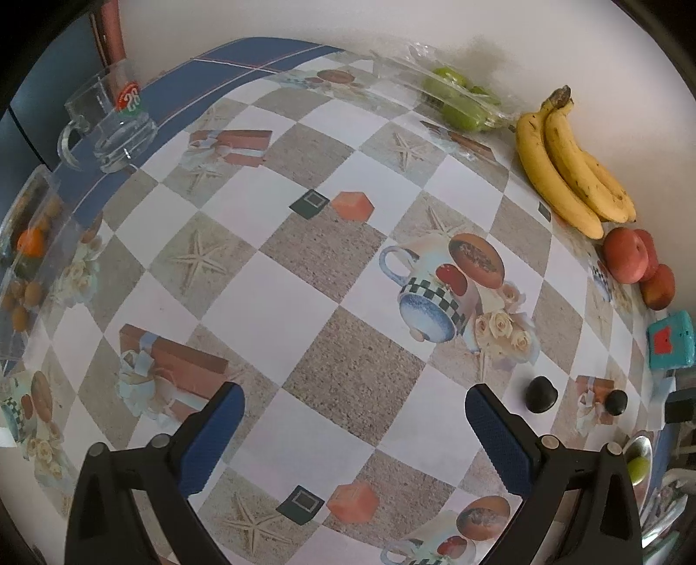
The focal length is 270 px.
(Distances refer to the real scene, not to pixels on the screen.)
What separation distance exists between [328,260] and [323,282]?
0.053ft

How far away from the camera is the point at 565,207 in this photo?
21.2 cm

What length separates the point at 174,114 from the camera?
0.679 feet

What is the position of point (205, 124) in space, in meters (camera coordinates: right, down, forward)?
(-0.154, -0.191, 0.201)

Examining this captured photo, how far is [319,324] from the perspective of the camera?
0.527 feet

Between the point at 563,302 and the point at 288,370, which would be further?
the point at 563,302

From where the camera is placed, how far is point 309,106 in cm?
21.4

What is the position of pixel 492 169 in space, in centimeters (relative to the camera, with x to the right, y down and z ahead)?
(14.7, -14.3, 22.6)

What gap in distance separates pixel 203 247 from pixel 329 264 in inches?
3.60

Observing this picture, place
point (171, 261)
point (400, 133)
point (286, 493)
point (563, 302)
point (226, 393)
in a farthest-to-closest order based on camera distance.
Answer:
point (400, 133) > point (563, 302) > point (171, 261) > point (286, 493) > point (226, 393)

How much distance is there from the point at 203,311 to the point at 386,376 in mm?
123

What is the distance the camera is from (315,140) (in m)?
0.20

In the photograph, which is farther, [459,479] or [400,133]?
[400,133]

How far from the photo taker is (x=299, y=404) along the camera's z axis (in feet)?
0.48

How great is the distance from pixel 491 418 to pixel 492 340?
0.10 meters

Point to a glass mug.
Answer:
(115,126)

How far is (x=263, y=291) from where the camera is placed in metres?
0.16

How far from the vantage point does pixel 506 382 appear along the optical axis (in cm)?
16.6
